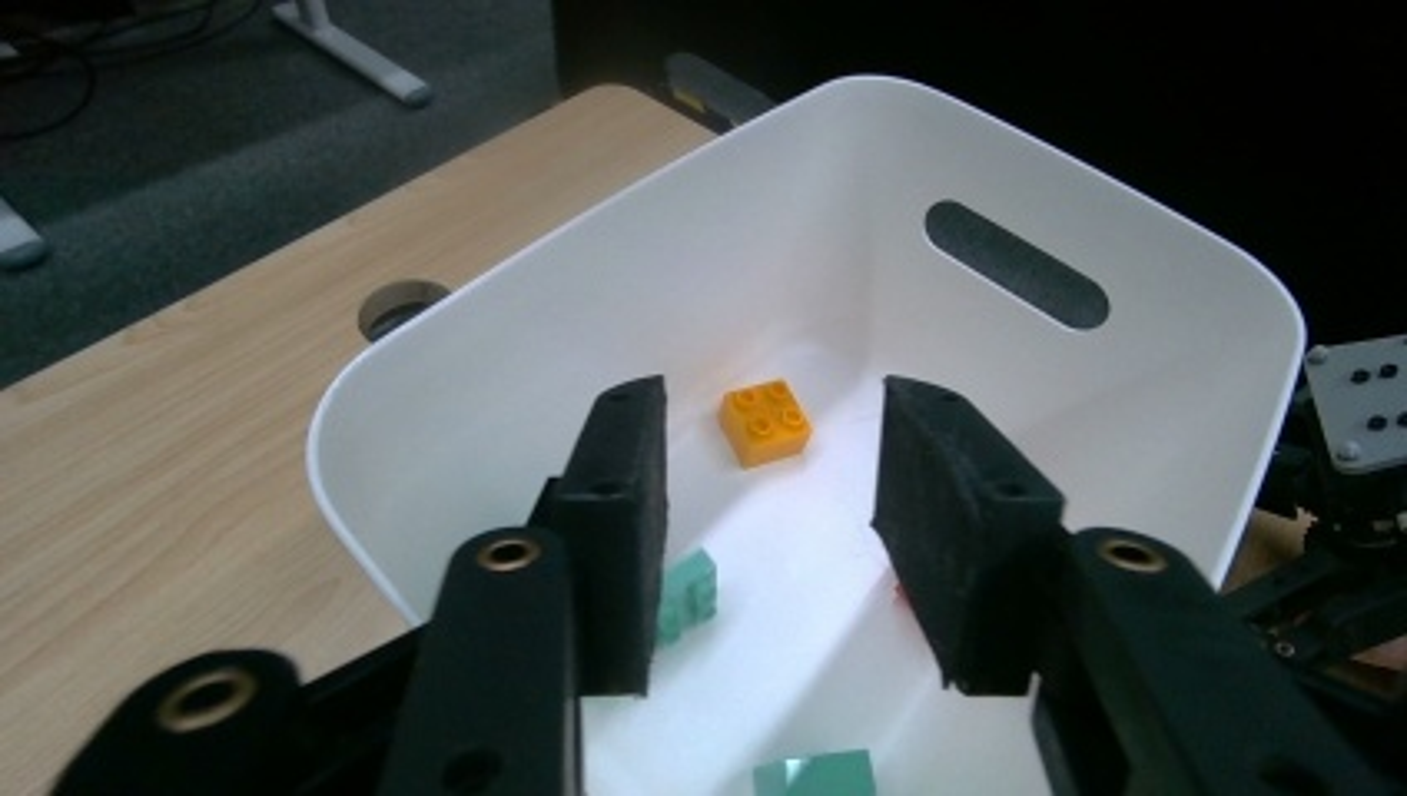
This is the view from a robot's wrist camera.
**Question:** the orange brick, width
Answer in a sentence.
**Answer:** The span of the orange brick from edge to edge is 3.8cm.

**Question:** Range to the orange brick? Answer in a sentence.
**Answer:** The photo places the orange brick at a depth of 32.4cm.

